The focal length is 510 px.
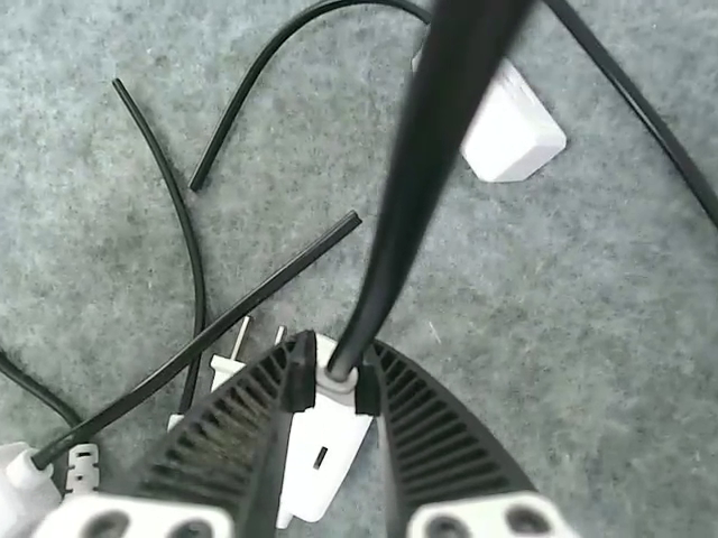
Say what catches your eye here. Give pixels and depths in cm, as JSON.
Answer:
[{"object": "white plastic outlet socket", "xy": [316, 448], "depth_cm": 15.8}]

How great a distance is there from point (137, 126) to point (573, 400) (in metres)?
0.207

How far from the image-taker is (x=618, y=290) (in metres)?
0.169

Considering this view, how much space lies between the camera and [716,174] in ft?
0.561

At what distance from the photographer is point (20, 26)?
25.2 centimetres

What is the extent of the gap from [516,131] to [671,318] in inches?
3.10

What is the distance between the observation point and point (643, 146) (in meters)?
0.176

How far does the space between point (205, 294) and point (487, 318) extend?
10.7 centimetres

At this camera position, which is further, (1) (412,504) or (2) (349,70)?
(2) (349,70)

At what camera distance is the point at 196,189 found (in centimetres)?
20.9

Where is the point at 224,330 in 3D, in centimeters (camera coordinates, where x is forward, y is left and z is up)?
(18.8, 4.8, -2.5)

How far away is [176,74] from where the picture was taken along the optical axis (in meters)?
0.228

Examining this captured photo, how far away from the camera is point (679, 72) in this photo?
0.587 ft

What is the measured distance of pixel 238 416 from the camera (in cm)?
9.7

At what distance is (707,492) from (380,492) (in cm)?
10.0

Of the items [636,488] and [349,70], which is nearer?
[636,488]

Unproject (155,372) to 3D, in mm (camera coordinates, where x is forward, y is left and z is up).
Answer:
(182, 71, -39)

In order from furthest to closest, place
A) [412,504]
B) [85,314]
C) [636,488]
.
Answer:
1. [85,314]
2. [636,488]
3. [412,504]
